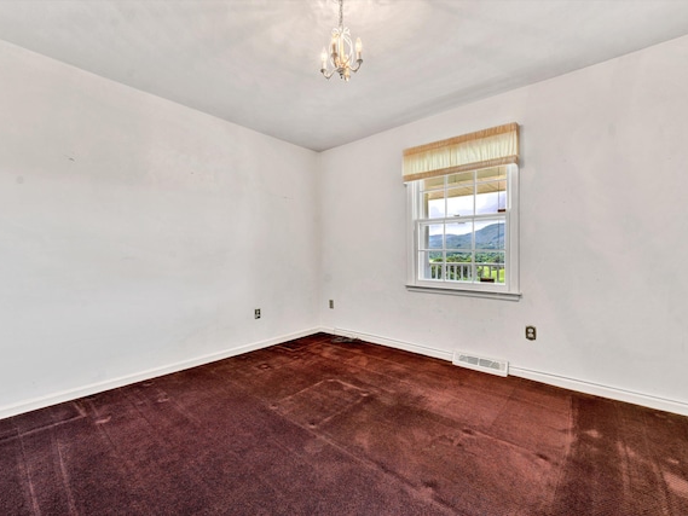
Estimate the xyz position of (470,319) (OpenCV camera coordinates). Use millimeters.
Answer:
(1232, 601, 3144)

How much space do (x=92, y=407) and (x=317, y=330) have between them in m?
2.58

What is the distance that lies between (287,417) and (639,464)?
1.98 meters

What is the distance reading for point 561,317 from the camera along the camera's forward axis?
2.68 meters

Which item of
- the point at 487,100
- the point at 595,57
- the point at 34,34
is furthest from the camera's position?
the point at 487,100

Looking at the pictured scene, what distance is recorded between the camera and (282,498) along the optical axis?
1.45 meters

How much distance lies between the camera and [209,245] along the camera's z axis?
321 cm

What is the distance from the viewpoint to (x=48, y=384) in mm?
2260

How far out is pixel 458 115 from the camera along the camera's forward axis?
3.17 meters

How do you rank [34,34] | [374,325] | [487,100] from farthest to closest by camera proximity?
[374,325] > [487,100] > [34,34]

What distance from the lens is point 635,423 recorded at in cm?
212

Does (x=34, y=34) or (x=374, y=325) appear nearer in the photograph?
(x=34, y=34)

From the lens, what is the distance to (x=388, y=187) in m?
3.72

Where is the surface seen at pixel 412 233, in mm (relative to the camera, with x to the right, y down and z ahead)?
(752, -265, 3519)

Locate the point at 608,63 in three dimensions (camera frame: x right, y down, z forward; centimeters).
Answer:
(198, -146, 245)

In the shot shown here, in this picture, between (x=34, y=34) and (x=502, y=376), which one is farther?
(x=502, y=376)

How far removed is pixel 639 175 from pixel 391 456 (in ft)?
8.48

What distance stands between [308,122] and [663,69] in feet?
9.28

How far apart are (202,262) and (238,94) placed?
1.62 metres

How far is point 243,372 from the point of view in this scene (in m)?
2.94

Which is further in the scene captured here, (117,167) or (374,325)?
(374,325)

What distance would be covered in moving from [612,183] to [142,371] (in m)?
4.10

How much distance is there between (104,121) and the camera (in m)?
2.51
